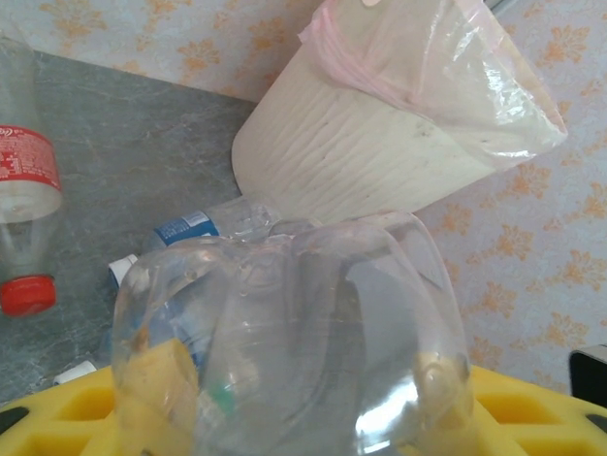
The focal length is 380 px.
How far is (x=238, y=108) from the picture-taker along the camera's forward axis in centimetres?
54.9

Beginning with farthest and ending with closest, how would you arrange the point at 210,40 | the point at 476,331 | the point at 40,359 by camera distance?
the point at 476,331
the point at 210,40
the point at 40,359

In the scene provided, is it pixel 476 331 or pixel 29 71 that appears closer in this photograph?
pixel 29 71

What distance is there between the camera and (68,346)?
0.280 metres

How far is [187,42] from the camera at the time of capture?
1.508 feet

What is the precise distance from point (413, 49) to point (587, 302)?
0.446m

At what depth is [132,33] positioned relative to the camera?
42.1 centimetres

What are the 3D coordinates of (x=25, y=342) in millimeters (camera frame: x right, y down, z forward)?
(-196, 80, 265)

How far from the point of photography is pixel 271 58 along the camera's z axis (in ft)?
1.771

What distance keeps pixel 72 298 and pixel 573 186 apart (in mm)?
608

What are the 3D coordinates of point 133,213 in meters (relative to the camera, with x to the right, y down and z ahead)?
(-0.164, -0.014, 0.364)

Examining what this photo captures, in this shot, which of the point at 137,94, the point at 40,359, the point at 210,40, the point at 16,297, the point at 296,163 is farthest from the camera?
the point at 210,40

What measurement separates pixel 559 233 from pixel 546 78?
0.220 m

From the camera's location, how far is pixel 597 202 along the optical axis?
19.87 inches

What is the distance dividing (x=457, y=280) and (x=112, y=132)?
55.1cm

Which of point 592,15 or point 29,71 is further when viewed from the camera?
point 592,15

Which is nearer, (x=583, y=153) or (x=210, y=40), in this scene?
(x=210, y=40)

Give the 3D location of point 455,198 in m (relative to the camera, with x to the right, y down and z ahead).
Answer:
(0.253, -0.049, 0.637)

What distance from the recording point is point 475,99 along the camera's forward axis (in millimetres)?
286

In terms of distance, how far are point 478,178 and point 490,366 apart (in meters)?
0.376

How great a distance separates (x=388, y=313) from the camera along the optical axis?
0.064 metres

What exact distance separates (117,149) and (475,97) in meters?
0.334

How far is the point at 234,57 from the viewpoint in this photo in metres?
0.510
